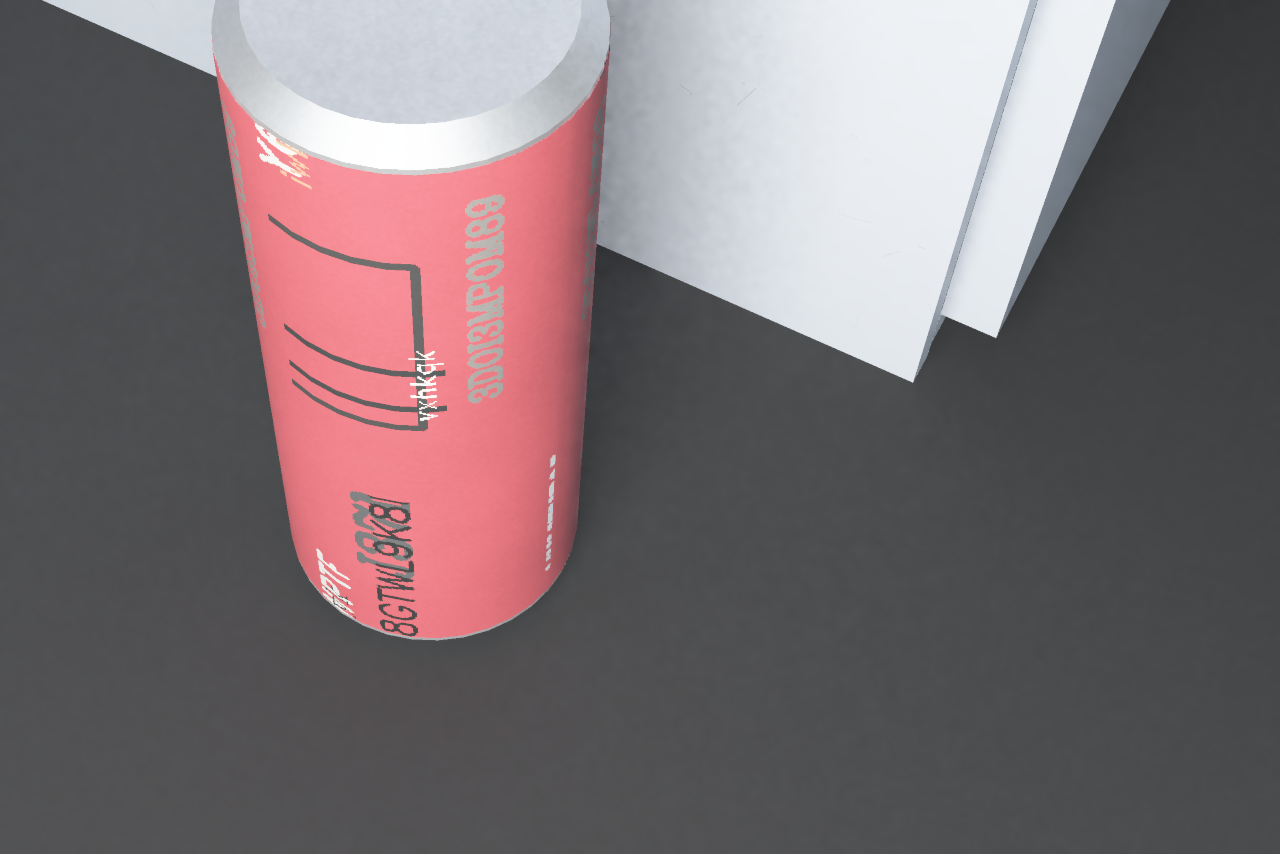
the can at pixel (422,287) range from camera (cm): 26.8
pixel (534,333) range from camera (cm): 28.8
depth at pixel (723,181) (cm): 37.7
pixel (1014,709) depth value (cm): 35.6
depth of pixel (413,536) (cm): 32.2
